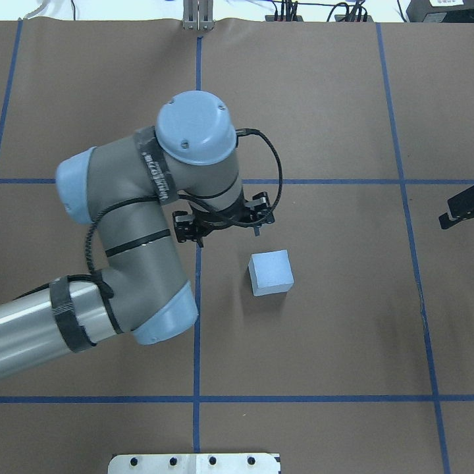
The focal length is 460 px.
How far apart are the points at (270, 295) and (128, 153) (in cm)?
43.8
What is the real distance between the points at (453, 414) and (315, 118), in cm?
60.0
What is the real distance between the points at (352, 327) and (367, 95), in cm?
49.8
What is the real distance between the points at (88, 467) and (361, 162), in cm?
73.5
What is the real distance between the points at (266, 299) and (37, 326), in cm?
45.1
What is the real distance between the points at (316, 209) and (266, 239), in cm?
11.9
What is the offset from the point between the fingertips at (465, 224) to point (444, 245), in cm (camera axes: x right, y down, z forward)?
3.9, 3.5, 14.3
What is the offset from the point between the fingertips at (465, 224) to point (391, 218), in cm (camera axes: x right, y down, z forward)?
-5.3, -1.6, 15.8
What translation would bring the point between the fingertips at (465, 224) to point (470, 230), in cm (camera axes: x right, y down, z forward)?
9.4, 0.7, 15.3
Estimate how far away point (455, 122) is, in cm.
95.0
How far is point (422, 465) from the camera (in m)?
0.728
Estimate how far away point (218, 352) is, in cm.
78.7
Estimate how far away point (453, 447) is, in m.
0.736
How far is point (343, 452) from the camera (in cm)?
73.2
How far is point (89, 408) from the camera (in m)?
0.752
